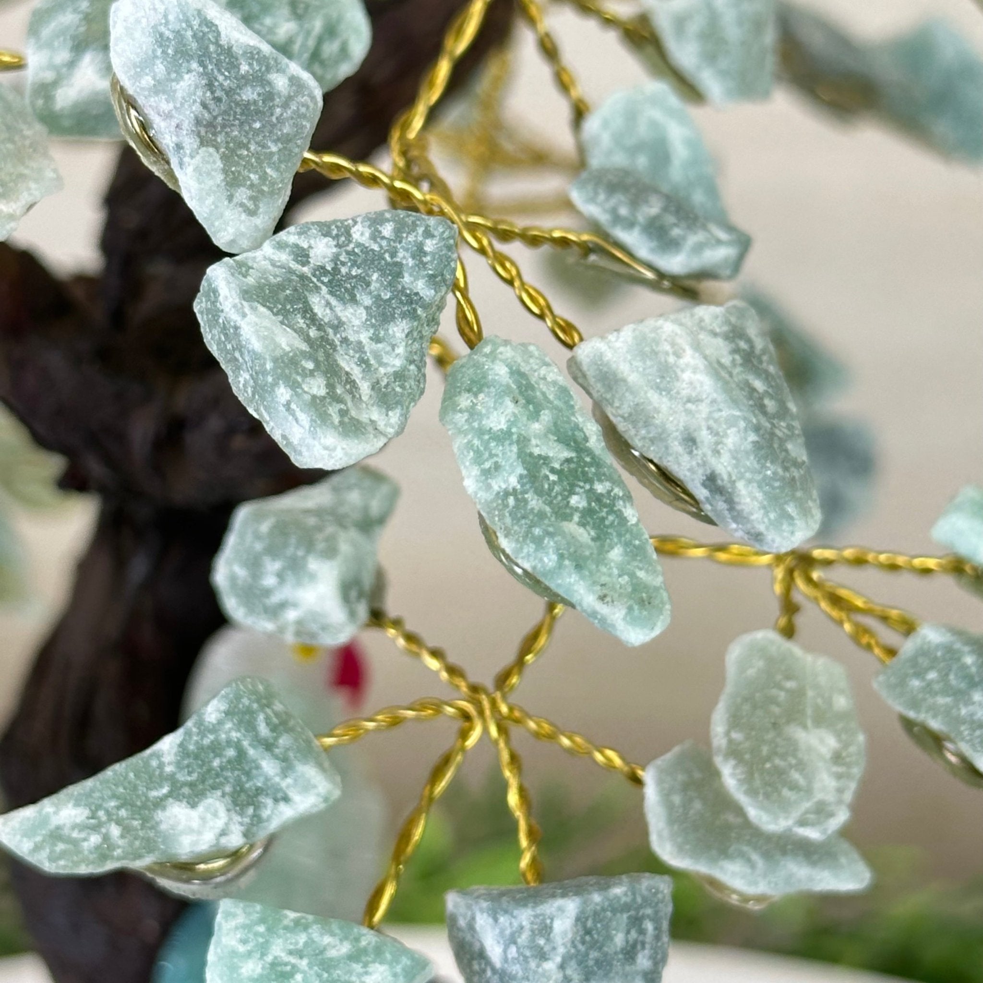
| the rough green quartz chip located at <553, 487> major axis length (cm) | 1.5 |
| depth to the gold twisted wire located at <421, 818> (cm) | 9.2 |
